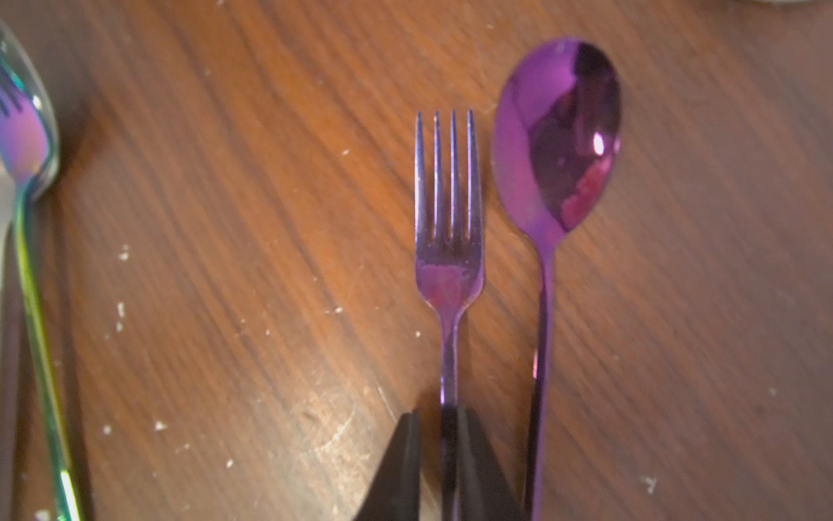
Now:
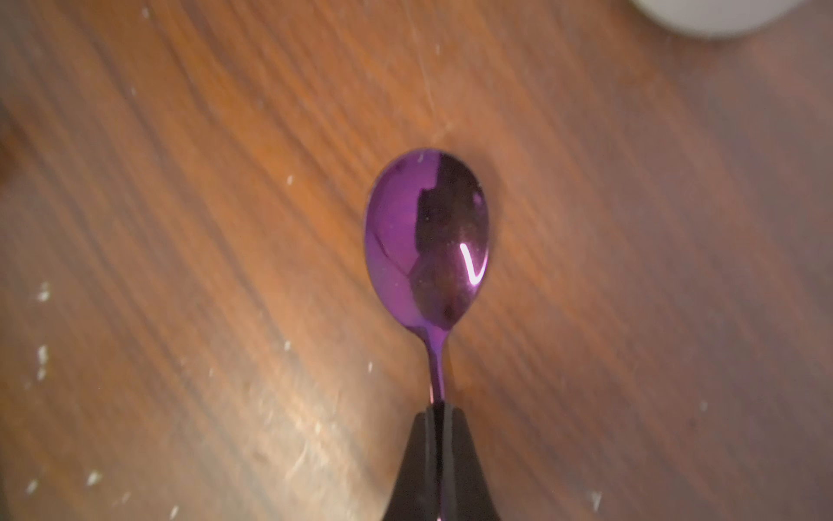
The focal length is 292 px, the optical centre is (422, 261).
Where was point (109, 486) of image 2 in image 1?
[172, 435]
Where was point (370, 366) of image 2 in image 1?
[417, 333]
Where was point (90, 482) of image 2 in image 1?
[156, 430]
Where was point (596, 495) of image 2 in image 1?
[651, 479]
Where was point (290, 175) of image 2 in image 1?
[346, 147]
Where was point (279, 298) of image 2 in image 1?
[332, 264]
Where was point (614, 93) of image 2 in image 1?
[673, 65]
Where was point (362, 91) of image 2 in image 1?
[416, 67]
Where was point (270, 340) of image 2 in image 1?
[323, 304]
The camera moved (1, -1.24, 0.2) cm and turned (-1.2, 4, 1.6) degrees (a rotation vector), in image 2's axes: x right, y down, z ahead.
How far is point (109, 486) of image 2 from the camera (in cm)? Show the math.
Match in image 1: (172, 435)
Lens distortion: small, but non-square pixels can throw off triangulation
Depth by eye ≈ 10.3 cm
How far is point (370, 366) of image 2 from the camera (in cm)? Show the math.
Match in image 1: (417, 333)
Lens distortion: small
Without the rotation = (417, 333) rotated by (1.2, -4, -1.6) degrees = (399, 327)
Disparity in y = 327 − 366 = -39 px
Pixels from centre = 327 − 261 = 66 px
Depth = (focal length × move down − pixels from centre × move ahead) ÷ disparity = (292 × (-1.24) − 66 × 0.2) ÷ (-39) = (-362.08 − 13.2) ÷ (-39) = -375.28 ÷ (-39) = 9.6 cm
